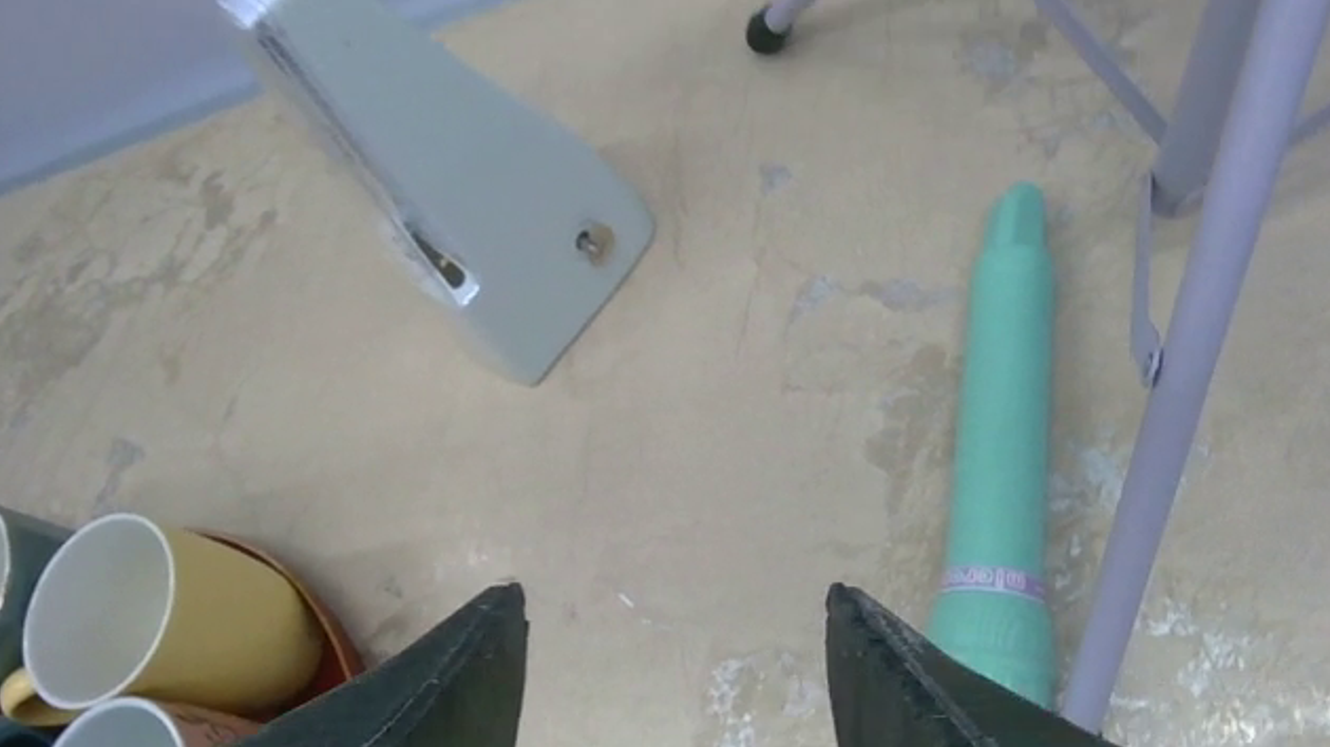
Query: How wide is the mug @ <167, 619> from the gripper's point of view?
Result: Around 7.4 centimetres, I'd say.
